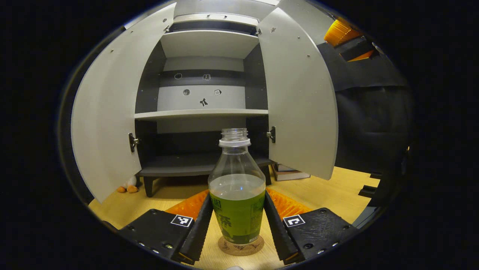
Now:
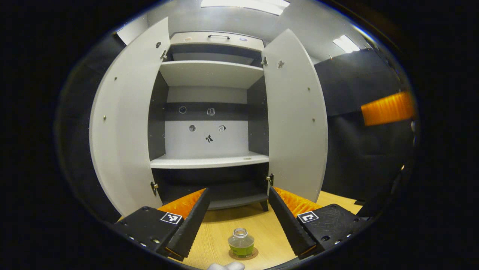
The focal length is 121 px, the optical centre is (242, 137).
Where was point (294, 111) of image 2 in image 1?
[288, 57]
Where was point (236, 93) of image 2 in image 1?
[233, 62]
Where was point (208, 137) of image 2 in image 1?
[202, 100]
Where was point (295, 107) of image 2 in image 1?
[289, 53]
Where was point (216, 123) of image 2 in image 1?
[212, 87]
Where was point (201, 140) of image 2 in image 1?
[195, 103]
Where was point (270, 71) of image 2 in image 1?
[265, 39]
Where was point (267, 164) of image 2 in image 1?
[266, 117]
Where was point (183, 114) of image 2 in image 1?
[178, 79]
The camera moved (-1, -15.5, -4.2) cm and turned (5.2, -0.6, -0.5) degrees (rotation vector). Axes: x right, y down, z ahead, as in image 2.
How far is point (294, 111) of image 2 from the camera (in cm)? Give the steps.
In image 1: (288, 57)
Lens distortion: too large to triangulate
Estimated depth ≈ 32.0 cm
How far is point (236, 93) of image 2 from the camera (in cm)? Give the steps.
In image 1: (233, 62)
Lens distortion: too large to triangulate
Estimated depth ≈ 67.8 cm
